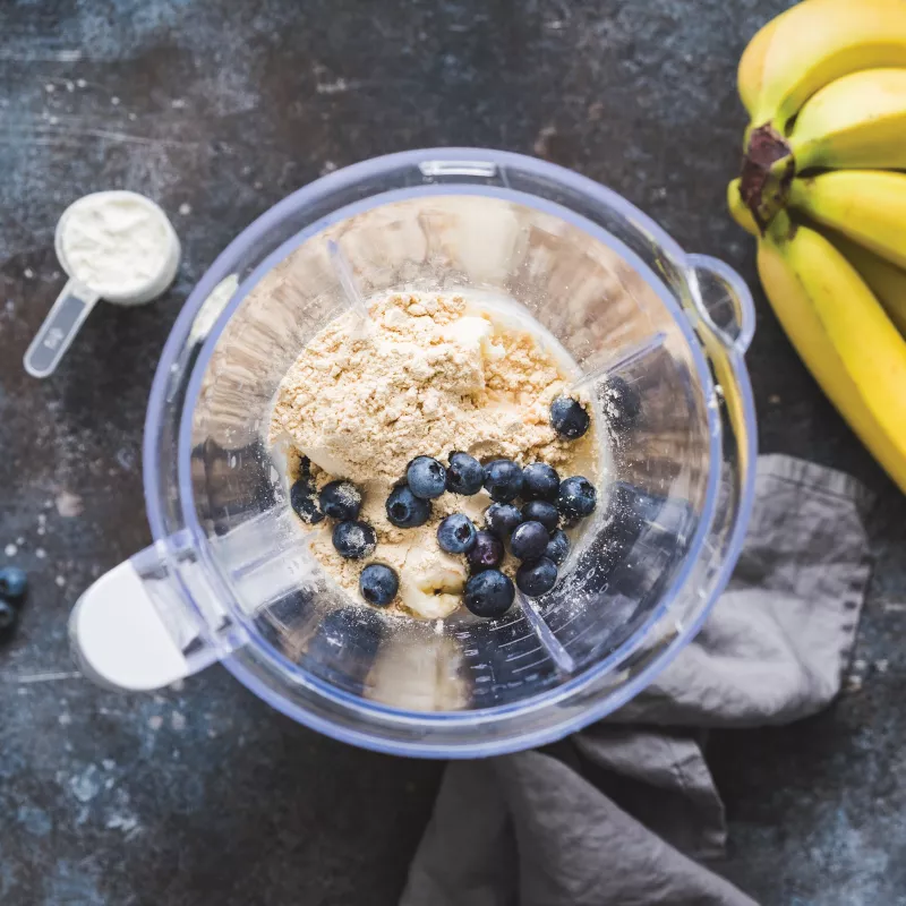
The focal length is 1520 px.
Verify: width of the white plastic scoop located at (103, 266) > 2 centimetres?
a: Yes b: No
a: Yes
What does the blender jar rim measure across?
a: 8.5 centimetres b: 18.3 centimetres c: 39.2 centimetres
b: 18.3 centimetres
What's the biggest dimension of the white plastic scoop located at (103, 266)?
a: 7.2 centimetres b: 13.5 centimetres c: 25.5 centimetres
a: 7.2 centimetres
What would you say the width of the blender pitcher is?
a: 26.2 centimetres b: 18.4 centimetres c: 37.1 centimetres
b: 18.4 centimetres
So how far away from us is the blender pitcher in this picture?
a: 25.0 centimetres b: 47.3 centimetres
b: 47.3 centimetres
